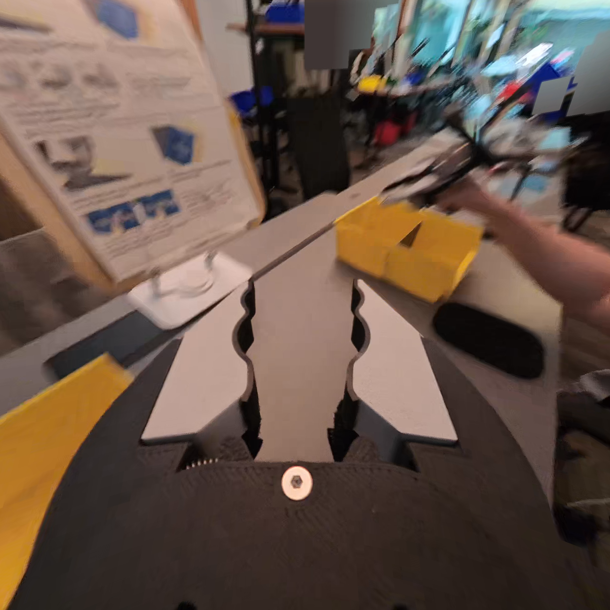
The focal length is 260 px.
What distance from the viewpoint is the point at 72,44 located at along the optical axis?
0.294 m

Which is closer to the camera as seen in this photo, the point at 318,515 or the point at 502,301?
the point at 318,515

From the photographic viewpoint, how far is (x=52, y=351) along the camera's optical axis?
43.4cm

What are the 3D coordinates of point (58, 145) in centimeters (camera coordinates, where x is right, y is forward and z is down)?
(-28.4, 29.5, -18.4)

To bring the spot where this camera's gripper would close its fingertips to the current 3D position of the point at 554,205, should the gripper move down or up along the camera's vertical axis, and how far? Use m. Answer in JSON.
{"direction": "up", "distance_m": 0.392}

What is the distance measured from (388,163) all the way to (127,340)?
4056 millimetres

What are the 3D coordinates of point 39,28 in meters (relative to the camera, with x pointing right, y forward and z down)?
(-0.286, 0.276, -0.298)

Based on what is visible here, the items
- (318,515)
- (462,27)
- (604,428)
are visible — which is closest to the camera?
(318,515)

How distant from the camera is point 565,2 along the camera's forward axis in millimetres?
4037

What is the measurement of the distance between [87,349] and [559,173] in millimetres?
2082

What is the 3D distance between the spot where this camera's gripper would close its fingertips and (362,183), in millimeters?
1168

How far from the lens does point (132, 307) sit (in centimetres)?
51.5

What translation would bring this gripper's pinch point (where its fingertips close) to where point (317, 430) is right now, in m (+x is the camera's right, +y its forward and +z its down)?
(0.018, 0.211, 0.192)

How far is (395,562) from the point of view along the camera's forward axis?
41mm

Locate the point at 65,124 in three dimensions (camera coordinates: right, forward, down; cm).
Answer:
(-27.7, 29.7, -20.9)

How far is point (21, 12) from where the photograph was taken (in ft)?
0.876

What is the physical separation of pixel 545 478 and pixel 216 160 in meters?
0.671

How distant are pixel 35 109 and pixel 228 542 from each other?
0.444m

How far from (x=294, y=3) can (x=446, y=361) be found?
2.650 m

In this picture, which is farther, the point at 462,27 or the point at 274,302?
the point at 462,27

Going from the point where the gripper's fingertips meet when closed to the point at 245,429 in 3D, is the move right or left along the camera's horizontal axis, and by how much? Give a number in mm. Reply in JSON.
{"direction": "left", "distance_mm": 17}

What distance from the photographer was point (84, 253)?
32.9 centimetres

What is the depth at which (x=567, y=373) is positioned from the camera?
129.7 centimetres

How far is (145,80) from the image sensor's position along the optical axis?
347 mm

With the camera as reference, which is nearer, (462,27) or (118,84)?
(118,84)

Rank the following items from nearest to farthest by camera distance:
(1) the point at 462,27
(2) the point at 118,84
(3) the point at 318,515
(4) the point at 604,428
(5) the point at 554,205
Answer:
1. (3) the point at 318,515
2. (2) the point at 118,84
3. (4) the point at 604,428
4. (5) the point at 554,205
5. (1) the point at 462,27

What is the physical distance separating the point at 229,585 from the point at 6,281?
96.34 inches
